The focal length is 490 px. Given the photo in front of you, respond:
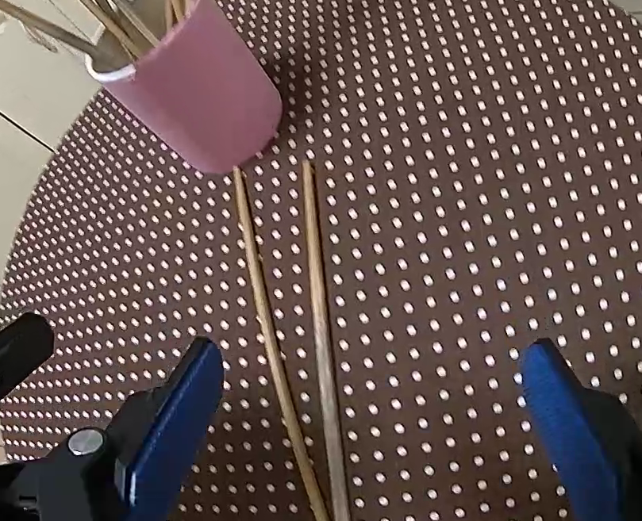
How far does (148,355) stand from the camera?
29.1 centimetres

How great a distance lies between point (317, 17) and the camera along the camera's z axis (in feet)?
1.081

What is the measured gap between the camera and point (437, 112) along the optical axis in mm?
268

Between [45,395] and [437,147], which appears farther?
[45,395]

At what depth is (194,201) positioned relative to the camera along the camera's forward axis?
0.314 metres

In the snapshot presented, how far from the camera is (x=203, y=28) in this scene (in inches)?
8.98

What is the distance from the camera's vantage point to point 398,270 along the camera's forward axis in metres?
0.248

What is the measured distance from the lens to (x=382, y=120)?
0.280 meters

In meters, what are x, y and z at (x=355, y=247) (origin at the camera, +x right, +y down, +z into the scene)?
(0.018, -0.007, 0.261)

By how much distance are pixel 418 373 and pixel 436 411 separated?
0.021 meters

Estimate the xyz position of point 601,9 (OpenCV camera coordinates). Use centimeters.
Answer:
(17.8, -16.1, 24.7)

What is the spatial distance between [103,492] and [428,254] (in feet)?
0.651

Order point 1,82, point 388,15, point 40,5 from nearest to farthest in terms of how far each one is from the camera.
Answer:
1. point 388,15
2. point 40,5
3. point 1,82

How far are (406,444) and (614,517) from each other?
162mm

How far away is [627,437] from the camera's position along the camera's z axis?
0.075 m

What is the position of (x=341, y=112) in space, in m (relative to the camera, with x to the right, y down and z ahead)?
(0.012, -0.092, 0.294)

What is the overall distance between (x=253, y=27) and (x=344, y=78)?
10.9cm

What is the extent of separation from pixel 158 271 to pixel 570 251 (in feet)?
0.801

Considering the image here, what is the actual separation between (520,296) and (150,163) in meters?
0.270

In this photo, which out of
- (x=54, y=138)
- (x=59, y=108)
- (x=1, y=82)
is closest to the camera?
(x=1, y=82)

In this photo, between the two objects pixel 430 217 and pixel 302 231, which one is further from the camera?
pixel 302 231

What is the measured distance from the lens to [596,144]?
0.226 metres
